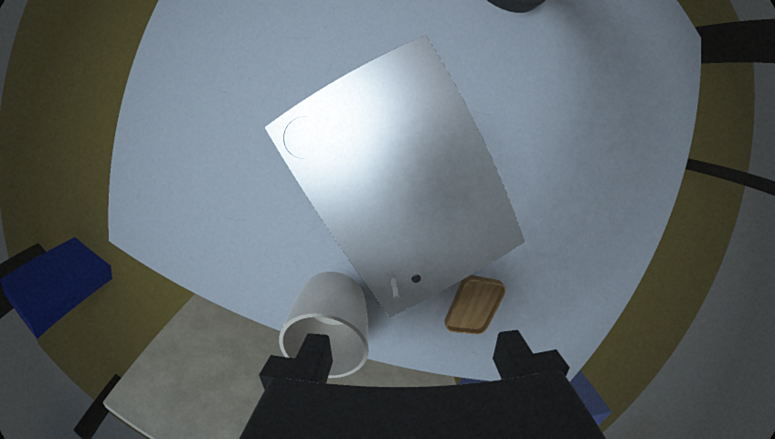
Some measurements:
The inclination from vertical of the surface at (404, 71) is 90°.
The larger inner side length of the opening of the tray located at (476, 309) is 7 cm.
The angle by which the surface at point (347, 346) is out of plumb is 2°.
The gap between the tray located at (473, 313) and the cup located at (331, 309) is 9 cm.
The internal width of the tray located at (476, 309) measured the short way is 5 cm.
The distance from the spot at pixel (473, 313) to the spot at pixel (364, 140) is 22 cm.
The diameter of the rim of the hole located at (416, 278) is 1 cm.
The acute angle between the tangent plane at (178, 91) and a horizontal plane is 0°.
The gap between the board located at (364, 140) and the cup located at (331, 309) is 1 cm.
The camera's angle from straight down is 17°.
